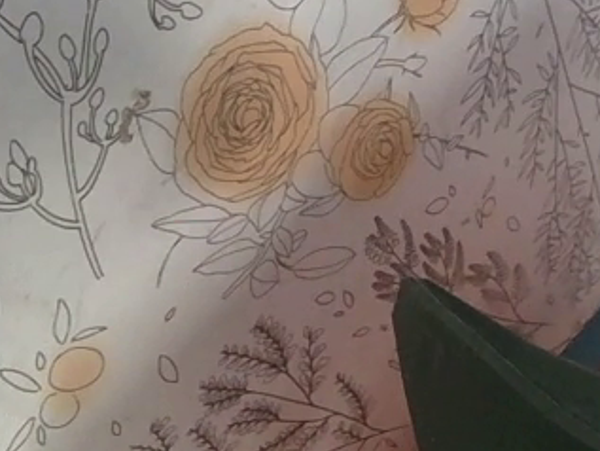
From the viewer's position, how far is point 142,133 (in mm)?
158

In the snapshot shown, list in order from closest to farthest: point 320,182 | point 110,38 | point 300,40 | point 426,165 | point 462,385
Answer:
point 462,385 → point 110,38 → point 300,40 → point 320,182 → point 426,165

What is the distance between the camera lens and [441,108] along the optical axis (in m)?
0.215

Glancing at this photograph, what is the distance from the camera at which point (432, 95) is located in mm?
210

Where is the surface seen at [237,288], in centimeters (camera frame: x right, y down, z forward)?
(-1.5, 1.5, 19.2)

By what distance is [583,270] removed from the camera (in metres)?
0.299

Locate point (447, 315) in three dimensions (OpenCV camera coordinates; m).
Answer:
(0.021, 0.013, 0.123)

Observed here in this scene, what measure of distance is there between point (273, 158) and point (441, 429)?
7.9cm

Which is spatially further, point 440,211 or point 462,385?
point 440,211

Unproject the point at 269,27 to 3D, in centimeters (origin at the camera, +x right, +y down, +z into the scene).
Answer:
(-0.7, -4.1, 16.8)

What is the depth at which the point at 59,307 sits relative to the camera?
0.531 feet

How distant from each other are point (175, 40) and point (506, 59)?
0.105 meters

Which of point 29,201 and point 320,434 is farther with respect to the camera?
point 320,434

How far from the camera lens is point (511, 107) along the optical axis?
23.4 cm

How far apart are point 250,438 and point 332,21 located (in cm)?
11.0

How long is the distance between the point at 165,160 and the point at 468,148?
0.097 m

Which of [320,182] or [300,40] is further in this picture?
[320,182]

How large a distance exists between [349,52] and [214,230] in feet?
0.166

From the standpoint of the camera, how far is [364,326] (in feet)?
0.754

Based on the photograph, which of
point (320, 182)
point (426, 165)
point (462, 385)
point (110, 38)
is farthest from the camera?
point (426, 165)

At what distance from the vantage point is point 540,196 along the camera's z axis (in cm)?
26.2

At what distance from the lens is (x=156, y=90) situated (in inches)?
6.15

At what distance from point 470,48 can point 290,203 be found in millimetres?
64
